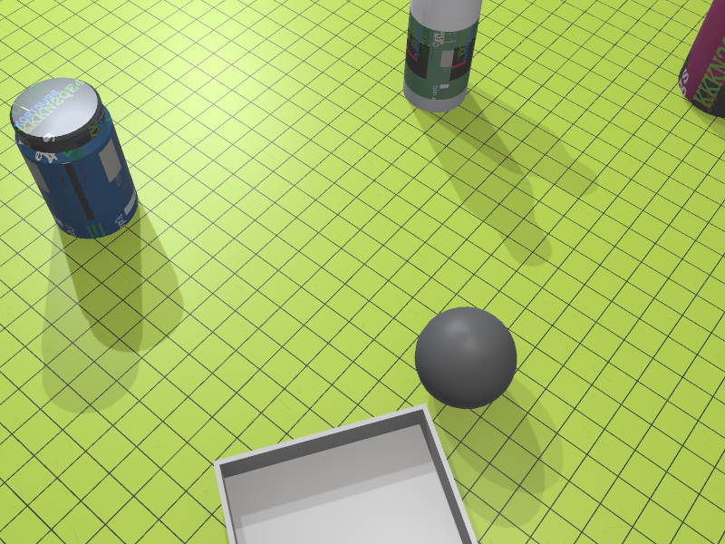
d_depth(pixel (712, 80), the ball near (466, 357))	17.8 centimeters
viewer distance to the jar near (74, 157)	52.8 centimeters
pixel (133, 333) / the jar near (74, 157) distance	12.8 centimeters
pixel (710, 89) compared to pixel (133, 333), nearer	pixel (133, 333)
